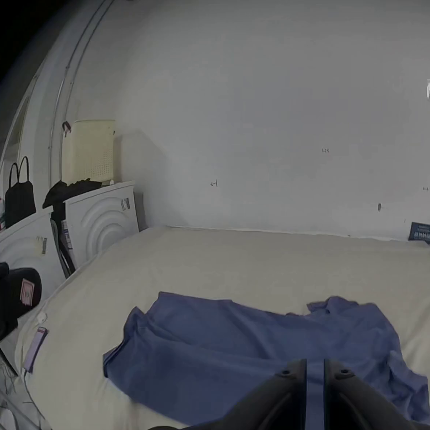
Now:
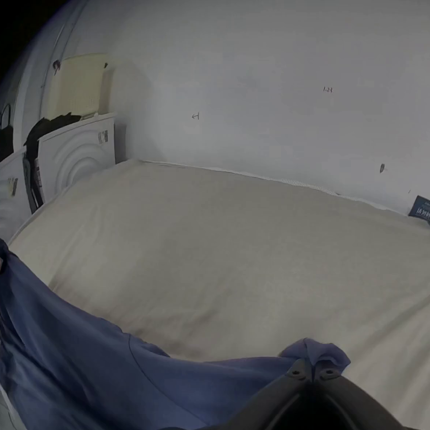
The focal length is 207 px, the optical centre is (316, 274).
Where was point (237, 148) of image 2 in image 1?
[256, 210]
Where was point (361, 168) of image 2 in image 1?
[363, 210]
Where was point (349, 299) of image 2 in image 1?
[389, 306]
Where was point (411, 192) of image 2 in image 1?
[406, 220]
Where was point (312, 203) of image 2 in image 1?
[335, 247]
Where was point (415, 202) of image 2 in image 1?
[412, 228]
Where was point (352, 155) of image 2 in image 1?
[353, 201]
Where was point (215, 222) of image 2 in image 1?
[273, 272]
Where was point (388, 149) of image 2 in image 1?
[381, 190]
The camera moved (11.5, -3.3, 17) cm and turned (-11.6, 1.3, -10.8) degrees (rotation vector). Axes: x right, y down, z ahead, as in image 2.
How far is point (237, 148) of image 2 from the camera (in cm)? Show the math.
Same point in image 1: (256, 210)
Lens distortion: too large to triangulate
Estimated depth ~ 85.0 cm
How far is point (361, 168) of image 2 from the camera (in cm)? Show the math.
Same point in image 1: (363, 210)
Lens distortion: too large to triangulate
Estimated depth ~ 87.4 cm
